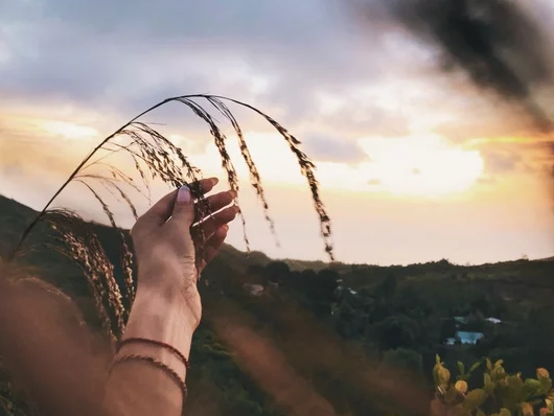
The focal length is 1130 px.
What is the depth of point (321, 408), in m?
1.167
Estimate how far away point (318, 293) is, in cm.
124.1
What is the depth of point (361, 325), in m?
1.268
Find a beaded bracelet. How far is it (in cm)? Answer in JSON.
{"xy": [158, 366], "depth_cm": 95.4}
